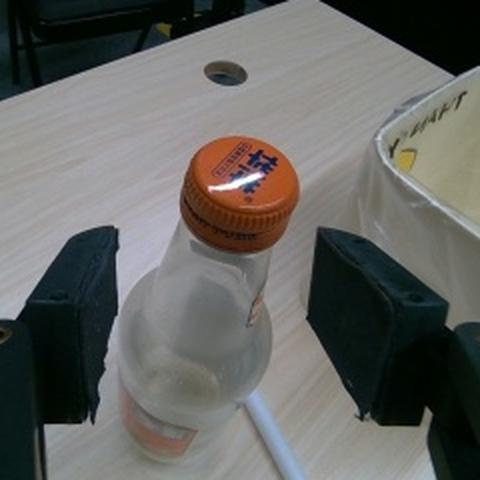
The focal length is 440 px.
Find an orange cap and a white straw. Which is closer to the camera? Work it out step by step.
Orange cap: at (241, 181), depth ≈ 10.1 cm
White straw: at (277, 443), depth ≈ 26.2 cm
Depths: 10.1 < 26.2
Closer: orange cap
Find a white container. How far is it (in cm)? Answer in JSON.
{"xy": [479, 193], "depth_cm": 32.3}
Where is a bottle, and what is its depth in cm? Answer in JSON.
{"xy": [195, 315], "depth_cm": 13.6}
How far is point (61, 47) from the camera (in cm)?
163.2
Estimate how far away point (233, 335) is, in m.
0.140
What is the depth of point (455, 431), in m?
0.068
